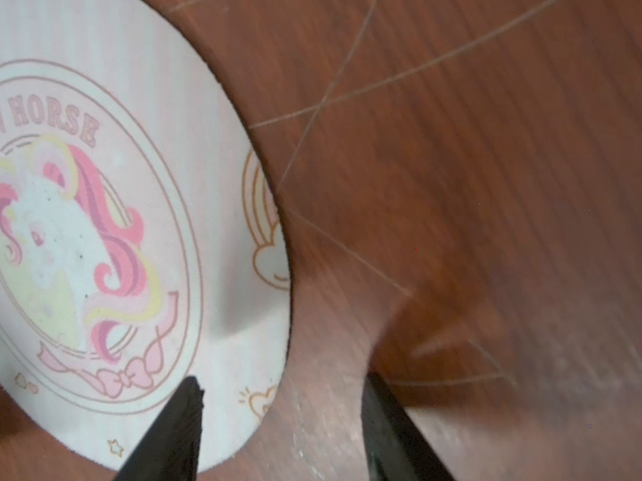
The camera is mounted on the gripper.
[INFO] lateral correction for the coaster at (x=101, y=222): left
[INFO] the coaster at (x=101, y=222) offset from the jaw tips along pointing direction (centimeters): 4
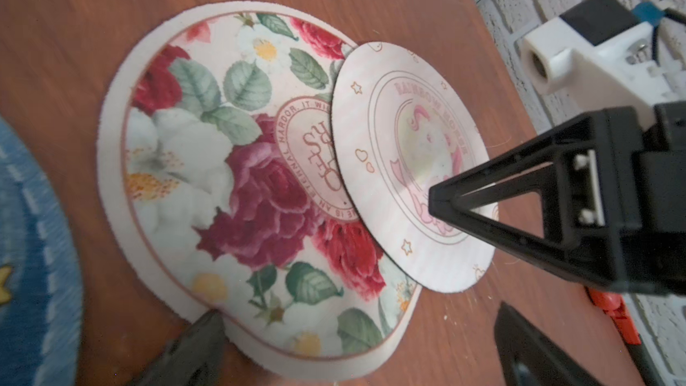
[INFO] lateral correction for the floral coaster at (x=241, y=233): left
